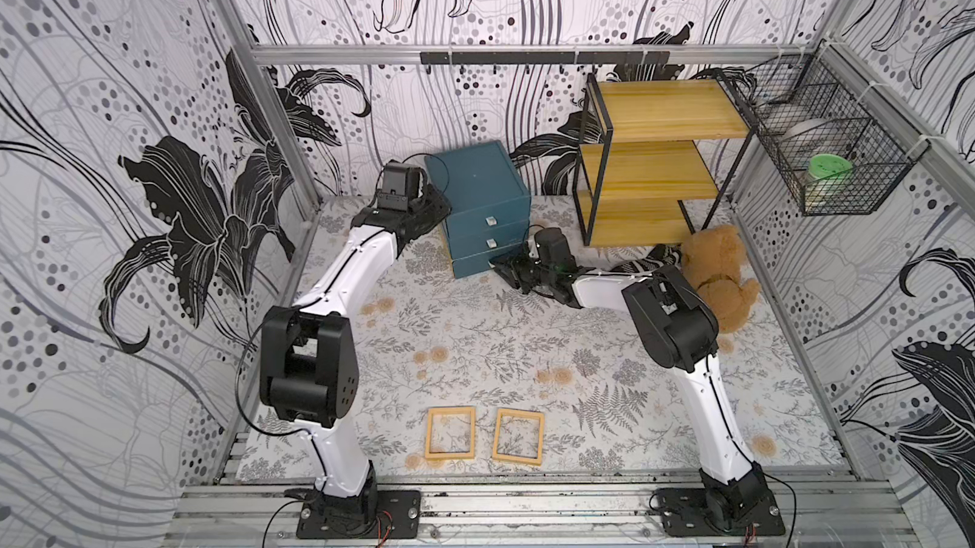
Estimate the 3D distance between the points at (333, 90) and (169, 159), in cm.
39.2
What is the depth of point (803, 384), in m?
0.896
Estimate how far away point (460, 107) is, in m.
1.062
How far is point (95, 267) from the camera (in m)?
0.610
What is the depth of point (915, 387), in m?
0.731
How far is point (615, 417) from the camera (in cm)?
85.7
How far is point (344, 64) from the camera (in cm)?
97.9
